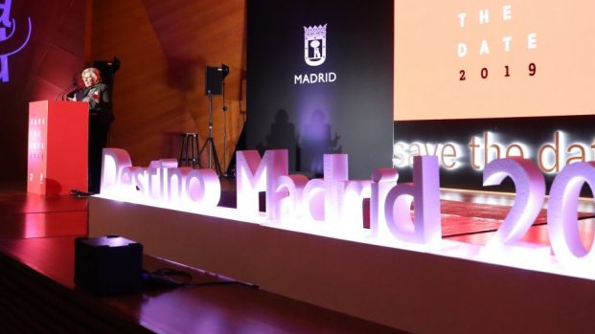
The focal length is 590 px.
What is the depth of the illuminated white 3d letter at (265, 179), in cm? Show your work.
Edge pixels: (269, 150), (269, 217)
Real size: about 27.8 cm
Size in the image = 217 - 150 = 67 px
Distance = focal length * real size / size in the image = 590 * 27.8 / 67 = 244.8 cm
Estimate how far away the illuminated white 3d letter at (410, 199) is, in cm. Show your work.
Edge pixels: (416, 155), (419, 244)
Real size: about 27.0 cm
Size in the image = sqrt((419 - 416)^2 + (244 - 155)^2) = 89 px
Distance = focal length * real size / size in the image = 590 * 27.0 / 89 = 179.0 cm
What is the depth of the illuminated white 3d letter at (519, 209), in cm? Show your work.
Edge pixels: (514, 157), (514, 244)
Real size: about 23.5 cm
Size in the image = 244 - 157 = 87 px
Distance = focal length * real size / size in the image = 590 * 23.5 / 87 = 159.4 cm
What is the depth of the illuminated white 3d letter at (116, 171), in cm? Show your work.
Edge pixels: (117, 148), (115, 196)
Real size: about 29.4 cm
Size in the image = sqrt((117 - 115)^2 + (196 - 148)^2) = 48 px
Distance = focal length * real size / size in the image = 590 * 29.4 / 48 = 361.4 cm
